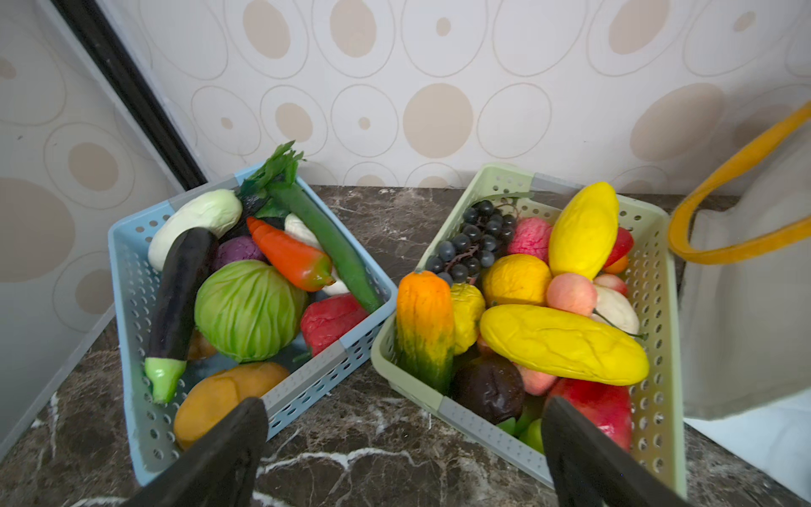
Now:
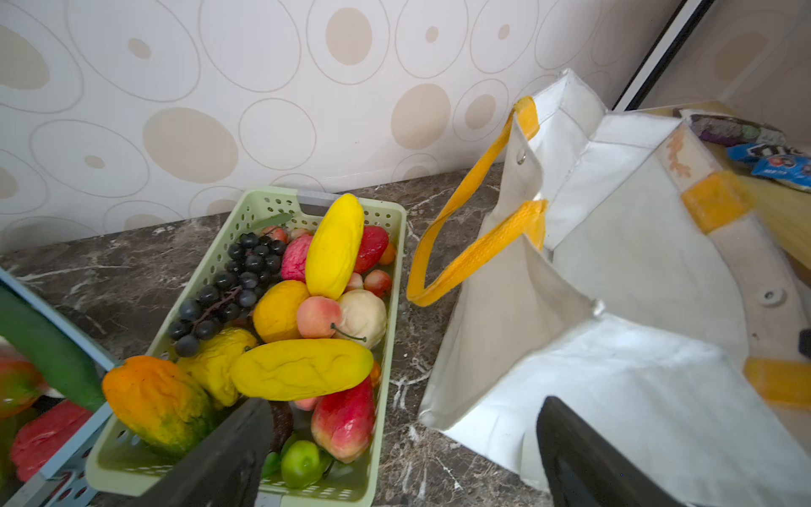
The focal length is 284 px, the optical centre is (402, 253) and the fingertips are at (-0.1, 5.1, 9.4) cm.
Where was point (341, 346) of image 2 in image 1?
[617, 333]
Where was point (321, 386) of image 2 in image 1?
[594, 368]
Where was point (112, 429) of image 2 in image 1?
[389, 328]
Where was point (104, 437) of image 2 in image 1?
[384, 331]
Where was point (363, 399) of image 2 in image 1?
[623, 407]
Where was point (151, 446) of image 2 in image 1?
[410, 359]
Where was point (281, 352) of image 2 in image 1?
[545, 316]
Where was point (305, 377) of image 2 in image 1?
[577, 350]
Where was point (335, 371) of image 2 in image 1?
[614, 357]
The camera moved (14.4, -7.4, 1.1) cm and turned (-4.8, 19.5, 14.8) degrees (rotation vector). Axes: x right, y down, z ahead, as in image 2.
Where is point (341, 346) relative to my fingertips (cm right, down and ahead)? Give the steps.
In image 1: (617, 333)
Lens distortion: small
Without the rotation = (617, 333) rotated by (4.8, -19.5, -14.8) degrees = (499, 261)
Disparity in x = 499 - 341 = 158 px
Pixels from centre = 499 - 402 = 97 px
Depth = (focal length * move right - pixels from centre * move ahead) / disparity = (284 * 14.4 - 97 * 1.1) / 158 = (4089.6 - 106.7) / 158 = 3982.9 / 158 = 25.2 cm
Right of the camera ~ -5.4 cm
Down from the camera ~ 7.7 cm
From the fingertips = (right, down, depth) - fingertips = (-5.4, 7.7, 25.2) - (-0.1, 5.1, 9.4) = (-5.3, 2.6, 15.8) cm
Between the fingers? no
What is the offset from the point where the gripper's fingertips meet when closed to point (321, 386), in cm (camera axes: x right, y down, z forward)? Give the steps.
In image 1: (594, 368)
Lens distortion: small
Without the rotation = (594, 368) rotated by (4.8, -19.5, -14.8) degrees = (489, 294)
Disparity in x = 489 - 321 = 168 px
Pixels from centre = 489 - 402 = 87 px
Depth = (focal length * move right - pixels from centre * move ahead) / disparity = (284 * 14.4 - 87 * 1.1) / 168 = (4089.6 - 95.7) / 168 = 3993.9 / 168 = 23.8 cm
Right of the camera ~ -6.8 cm
Down from the camera ~ 10.5 cm
From the fingertips = (right, down, depth) - fingertips = (-6.8, 10.5, 23.8) - (-0.1, 5.1, 9.4) = (-6.7, 5.4, 14.4) cm
Between the fingers? no
